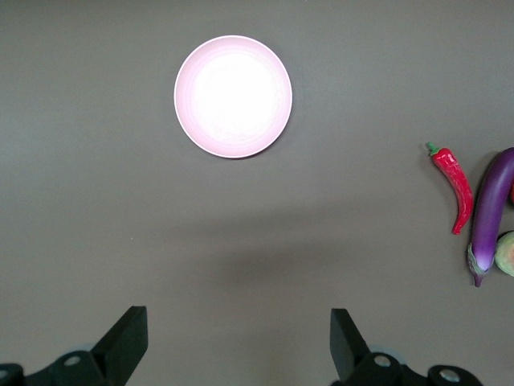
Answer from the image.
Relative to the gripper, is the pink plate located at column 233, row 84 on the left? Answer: yes
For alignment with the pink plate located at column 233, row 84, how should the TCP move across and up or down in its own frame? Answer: left 0.035m / up 0.219m
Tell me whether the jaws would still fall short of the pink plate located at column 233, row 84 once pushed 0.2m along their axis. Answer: yes
